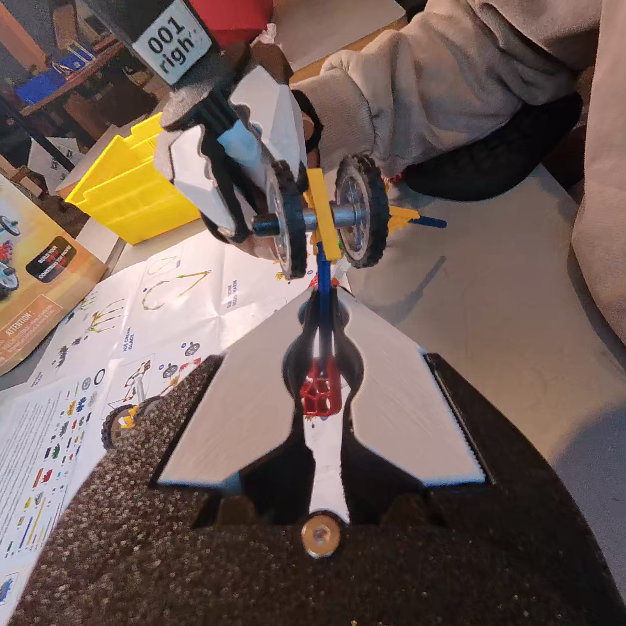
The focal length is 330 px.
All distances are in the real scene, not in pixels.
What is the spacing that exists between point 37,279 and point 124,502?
1.804 ft

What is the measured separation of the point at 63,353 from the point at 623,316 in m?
0.57

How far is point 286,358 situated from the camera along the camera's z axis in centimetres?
9.5

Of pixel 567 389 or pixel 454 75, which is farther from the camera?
pixel 454 75

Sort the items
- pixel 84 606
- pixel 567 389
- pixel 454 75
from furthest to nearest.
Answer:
1. pixel 454 75
2. pixel 567 389
3. pixel 84 606

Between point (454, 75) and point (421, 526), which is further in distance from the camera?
point (454, 75)

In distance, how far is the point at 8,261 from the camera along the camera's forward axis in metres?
0.46

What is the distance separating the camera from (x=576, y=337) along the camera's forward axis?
20.2cm

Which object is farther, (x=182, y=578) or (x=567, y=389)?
(x=567, y=389)

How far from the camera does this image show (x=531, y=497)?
5.8 cm

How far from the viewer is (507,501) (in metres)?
0.06

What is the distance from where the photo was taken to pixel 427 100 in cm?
29.6

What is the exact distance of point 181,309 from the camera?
0.41 meters

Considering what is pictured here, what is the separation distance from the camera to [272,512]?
0.698 feet

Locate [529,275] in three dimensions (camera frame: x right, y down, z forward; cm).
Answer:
(16.5, -2.8, 24.3)

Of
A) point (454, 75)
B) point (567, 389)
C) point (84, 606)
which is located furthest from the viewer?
point (454, 75)

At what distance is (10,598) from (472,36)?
22.68 inches

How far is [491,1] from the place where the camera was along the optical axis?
0.827 feet

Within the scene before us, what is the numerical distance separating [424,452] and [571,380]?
0.593 feet

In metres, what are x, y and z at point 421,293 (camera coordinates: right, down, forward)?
(0.092, -0.015, 0.274)

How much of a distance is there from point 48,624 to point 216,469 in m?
0.03

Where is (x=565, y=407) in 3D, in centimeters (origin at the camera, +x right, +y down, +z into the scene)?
(14.8, 5.6, 18.2)

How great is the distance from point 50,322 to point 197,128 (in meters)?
0.45
